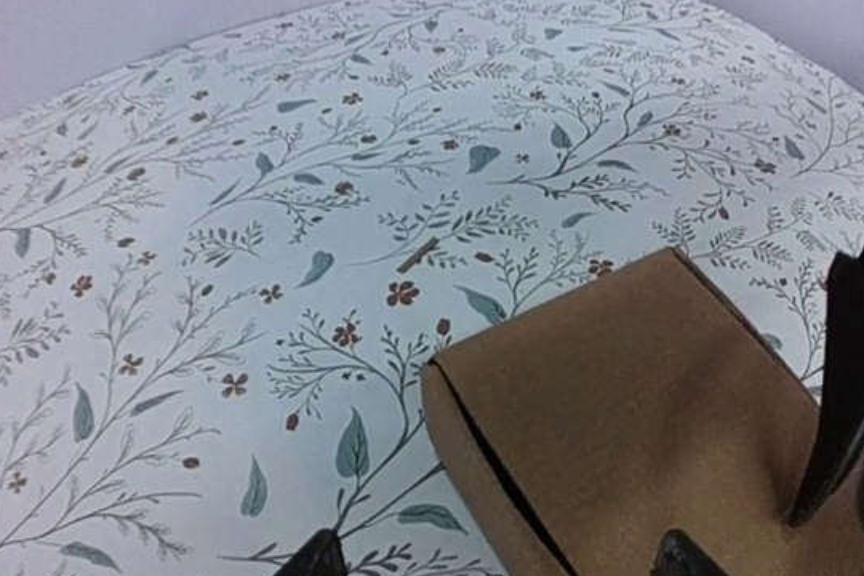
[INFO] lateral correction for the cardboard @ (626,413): right 1.4 in
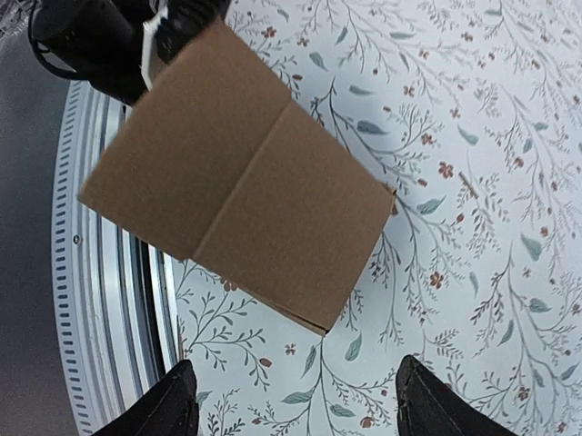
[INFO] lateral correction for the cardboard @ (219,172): left 1.3 in
